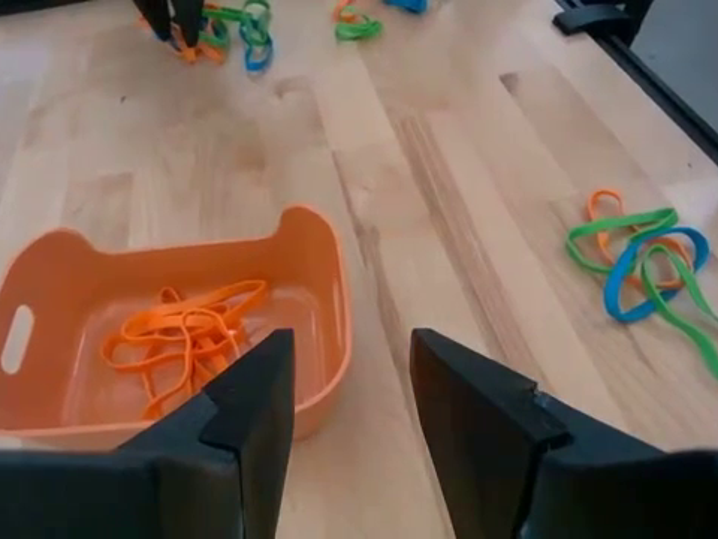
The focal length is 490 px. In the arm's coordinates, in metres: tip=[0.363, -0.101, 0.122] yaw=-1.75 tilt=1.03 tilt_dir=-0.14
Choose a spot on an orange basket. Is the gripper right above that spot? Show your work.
Orange basket: pixel (56, 399)
Spot straight below the gripper: (356, 503)
Offset right in the picture ≈ -0.141 m
Offset up in the picture ≈ 0.046 m
Picture right, in the arm's axes = (cos(yaw), sin(yaw)) = (cos(-1.75), sin(-1.75)) = (-0.178, -0.984)
Picture up, in the arm's axes = (-sin(yaw), cos(yaw)) = (0.984, -0.178)
Move = offset right * picture right + offset up * picture up = -0.141 * (-0.178, -0.984) + 0.046 * (0.984, -0.178) = (0.070, 0.131) m
Goal = tip + move = (0.363, -0.101) + (0.070, 0.131) = (0.433, 0.030) m
Length of the move = sqrt(0.070^2 + 0.131^2) = 0.149 m
Lined up (within 0.02 m)? 0.149 >= 0.02, so no
